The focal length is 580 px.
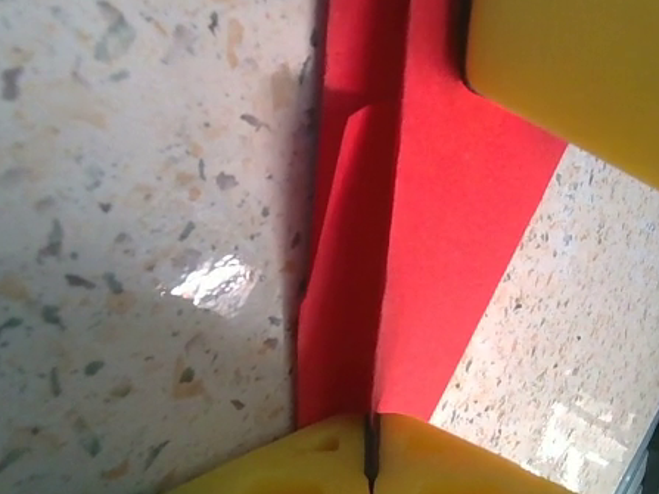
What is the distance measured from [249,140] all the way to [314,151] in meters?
0.011

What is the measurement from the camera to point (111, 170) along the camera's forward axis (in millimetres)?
57

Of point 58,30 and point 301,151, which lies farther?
point 301,151

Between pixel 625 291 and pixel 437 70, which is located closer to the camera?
pixel 437 70

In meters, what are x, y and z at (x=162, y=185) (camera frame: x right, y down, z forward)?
(-0.017, -0.007, 0.061)

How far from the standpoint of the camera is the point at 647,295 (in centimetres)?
23.9

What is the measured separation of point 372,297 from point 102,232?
1.68 inches

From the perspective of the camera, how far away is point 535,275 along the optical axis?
142 millimetres

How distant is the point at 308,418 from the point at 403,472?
20 millimetres

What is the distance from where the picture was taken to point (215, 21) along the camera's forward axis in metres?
0.061

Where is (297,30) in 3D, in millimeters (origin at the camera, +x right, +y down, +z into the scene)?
(-4, -26, 69)

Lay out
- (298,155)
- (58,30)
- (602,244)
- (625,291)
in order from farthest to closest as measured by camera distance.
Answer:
(625,291)
(602,244)
(298,155)
(58,30)

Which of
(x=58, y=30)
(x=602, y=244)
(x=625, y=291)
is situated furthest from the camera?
(x=625, y=291)

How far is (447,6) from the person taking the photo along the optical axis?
0.084 metres

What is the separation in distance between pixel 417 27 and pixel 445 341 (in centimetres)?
6.1

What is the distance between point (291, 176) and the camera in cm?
7.4

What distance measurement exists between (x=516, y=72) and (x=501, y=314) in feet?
0.237

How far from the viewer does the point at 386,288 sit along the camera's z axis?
94 mm

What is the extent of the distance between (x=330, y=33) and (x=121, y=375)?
0.047m

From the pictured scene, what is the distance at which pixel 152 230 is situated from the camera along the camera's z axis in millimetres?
62

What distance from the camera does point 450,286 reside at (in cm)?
10.9

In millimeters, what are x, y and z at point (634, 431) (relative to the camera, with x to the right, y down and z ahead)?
(158, 95, 288)

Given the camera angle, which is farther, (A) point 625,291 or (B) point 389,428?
(A) point 625,291
